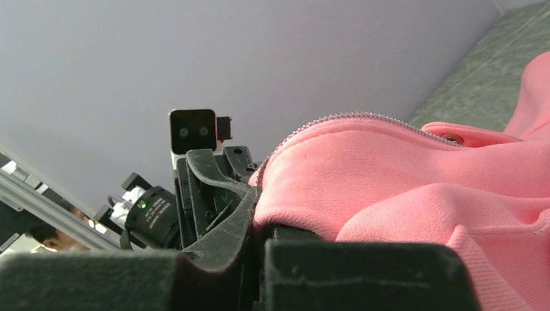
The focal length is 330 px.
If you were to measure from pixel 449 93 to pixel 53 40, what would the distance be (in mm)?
858

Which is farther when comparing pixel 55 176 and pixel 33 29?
pixel 55 176

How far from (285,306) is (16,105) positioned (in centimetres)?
91.5

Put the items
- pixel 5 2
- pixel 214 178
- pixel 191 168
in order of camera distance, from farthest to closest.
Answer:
pixel 5 2
pixel 191 168
pixel 214 178

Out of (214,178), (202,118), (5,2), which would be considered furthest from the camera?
(5,2)

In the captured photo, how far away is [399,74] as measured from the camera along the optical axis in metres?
0.762

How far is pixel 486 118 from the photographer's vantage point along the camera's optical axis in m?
0.547

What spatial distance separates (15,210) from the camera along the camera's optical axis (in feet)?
2.791

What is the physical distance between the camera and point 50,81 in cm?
72.4

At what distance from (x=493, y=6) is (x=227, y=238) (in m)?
0.923

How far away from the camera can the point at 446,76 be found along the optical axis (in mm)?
775

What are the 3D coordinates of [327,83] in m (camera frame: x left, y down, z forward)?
(-0.122, -0.167, 0.755)

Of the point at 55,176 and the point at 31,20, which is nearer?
the point at 31,20

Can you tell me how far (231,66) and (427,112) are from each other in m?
0.448

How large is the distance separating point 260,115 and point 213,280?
72.5 centimetres

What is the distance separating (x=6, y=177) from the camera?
0.780 m

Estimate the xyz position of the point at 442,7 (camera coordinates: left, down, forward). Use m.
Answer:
(-0.386, -0.340, 0.739)

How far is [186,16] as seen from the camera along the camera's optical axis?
0.709 m

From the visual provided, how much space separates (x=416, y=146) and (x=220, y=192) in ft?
0.467

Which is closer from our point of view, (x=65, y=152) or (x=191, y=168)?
(x=191, y=168)

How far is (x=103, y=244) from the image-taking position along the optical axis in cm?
76.8

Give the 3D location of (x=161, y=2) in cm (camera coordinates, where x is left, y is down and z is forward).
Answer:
(24.2, -32.6, 70.0)

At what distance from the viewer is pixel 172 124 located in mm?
296
